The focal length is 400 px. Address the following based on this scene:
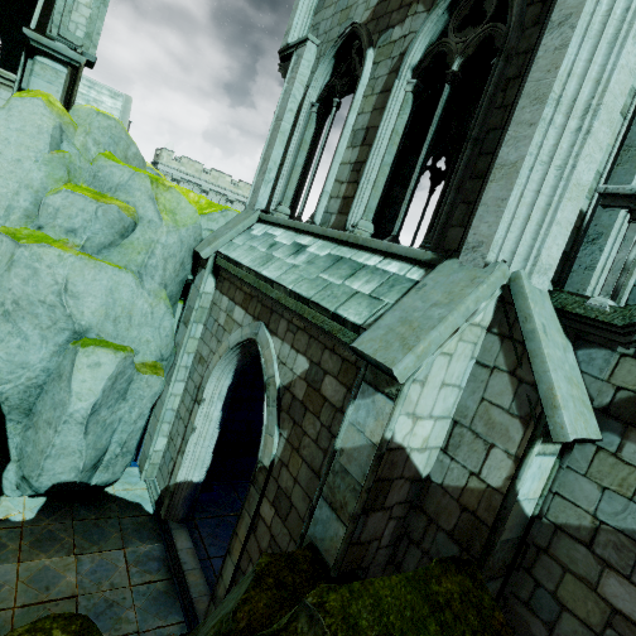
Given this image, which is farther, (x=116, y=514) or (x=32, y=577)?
(x=116, y=514)

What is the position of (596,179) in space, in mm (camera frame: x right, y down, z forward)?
(3413, -1712, 4932)

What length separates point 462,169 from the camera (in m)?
5.36

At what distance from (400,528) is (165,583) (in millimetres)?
5724

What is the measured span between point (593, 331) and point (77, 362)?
8.31m

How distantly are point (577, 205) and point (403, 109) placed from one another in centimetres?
354

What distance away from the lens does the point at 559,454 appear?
456 centimetres

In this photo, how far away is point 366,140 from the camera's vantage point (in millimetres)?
7389

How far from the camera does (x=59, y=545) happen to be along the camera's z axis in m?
8.15

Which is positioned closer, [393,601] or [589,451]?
[393,601]

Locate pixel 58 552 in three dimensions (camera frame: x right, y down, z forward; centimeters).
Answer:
(-506, 454, 802)

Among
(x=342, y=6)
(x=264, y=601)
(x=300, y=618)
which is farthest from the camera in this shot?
(x=342, y=6)

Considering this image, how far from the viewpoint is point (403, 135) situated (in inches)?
277

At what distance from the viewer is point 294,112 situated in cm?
983

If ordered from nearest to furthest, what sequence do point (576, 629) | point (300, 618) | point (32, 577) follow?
point (300, 618) < point (576, 629) < point (32, 577)

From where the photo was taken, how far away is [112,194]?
8.97 meters

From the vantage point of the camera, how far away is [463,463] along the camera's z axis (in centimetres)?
475

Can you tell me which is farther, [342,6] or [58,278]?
[342,6]

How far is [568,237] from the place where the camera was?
16.4 feet

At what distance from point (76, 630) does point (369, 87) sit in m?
8.84

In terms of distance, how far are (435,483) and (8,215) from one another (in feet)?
31.0

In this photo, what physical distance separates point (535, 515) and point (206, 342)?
24.4 feet

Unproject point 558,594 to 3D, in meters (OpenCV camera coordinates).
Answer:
(2.53, 2.90, 4.42)
